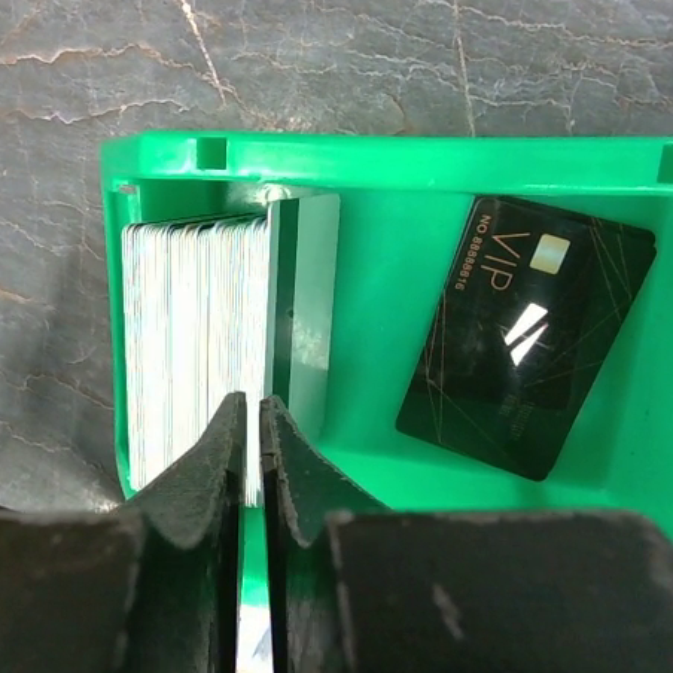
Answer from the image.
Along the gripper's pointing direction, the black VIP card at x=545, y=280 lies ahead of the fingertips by 44 mm.
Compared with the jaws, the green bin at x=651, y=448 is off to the right.
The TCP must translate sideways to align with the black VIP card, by 90 mm to the right.
